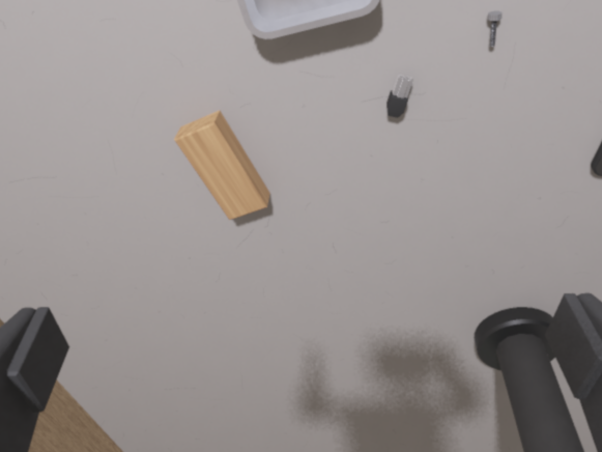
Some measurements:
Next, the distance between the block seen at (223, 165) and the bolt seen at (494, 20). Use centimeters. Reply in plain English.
In the real scene, the block seen at (223, 165) and the bolt seen at (494, 20) are separated by 24 centimetres, point to point.
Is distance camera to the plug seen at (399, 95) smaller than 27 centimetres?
nope
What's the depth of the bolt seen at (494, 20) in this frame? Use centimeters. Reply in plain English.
The camera sees the bolt seen at (494, 20) at a depth of 35 centimetres.
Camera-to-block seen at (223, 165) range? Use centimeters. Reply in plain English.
Along the camera's viewing axis, the block seen at (223, 165) is 43 centimetres out.
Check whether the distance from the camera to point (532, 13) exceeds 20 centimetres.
yep
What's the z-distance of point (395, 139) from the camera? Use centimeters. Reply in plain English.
Point (395, 139) appears at a camera distance of 43 centimetres.
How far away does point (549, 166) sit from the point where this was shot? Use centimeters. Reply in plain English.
The camera is separated from point (549, 166) by 44 centimetres.
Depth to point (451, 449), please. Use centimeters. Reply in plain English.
The camera sees point (451, 449) at a depth of 73 centimetres.
